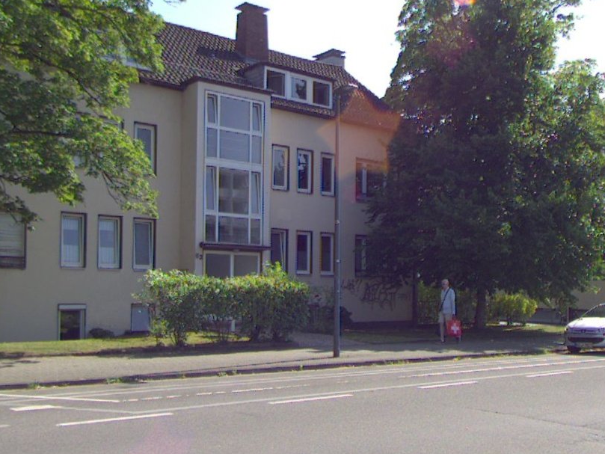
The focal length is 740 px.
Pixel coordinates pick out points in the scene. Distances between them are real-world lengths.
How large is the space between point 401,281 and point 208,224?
867cm

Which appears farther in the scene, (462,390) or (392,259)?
(392,259)

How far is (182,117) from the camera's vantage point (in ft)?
76.5

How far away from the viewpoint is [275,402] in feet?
30.5

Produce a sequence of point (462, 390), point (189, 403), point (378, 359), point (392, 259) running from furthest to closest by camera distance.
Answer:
point (392, 259) → point (378, 359) → point (462, 390) → point (189, 403)

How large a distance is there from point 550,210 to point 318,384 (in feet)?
51.0

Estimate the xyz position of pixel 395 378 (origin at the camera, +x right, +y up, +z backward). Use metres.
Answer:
(1.55, -2.44, -12.22)

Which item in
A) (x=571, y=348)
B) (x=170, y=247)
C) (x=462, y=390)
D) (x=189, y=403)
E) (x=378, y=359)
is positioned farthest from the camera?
(x=170, y=247)

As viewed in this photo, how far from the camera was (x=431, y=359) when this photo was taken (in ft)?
51.6

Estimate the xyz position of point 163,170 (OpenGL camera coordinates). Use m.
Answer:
(-4.37, 1.67, -23.18)

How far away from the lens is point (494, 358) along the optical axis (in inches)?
633

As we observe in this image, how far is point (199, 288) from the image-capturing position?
16487 mm

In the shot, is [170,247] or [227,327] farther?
[170,247]

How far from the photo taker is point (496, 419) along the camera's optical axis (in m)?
8.27

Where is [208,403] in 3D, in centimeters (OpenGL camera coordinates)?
(-120, -215, -919)

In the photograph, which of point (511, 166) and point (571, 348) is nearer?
point (571, 348)

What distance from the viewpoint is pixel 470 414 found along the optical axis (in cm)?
850

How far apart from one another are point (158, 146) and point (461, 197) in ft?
31.4

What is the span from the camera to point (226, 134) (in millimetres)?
25891

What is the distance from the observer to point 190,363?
1364cm

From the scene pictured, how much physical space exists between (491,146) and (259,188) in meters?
7.88

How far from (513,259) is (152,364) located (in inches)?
604

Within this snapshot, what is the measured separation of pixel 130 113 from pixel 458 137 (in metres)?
10.6
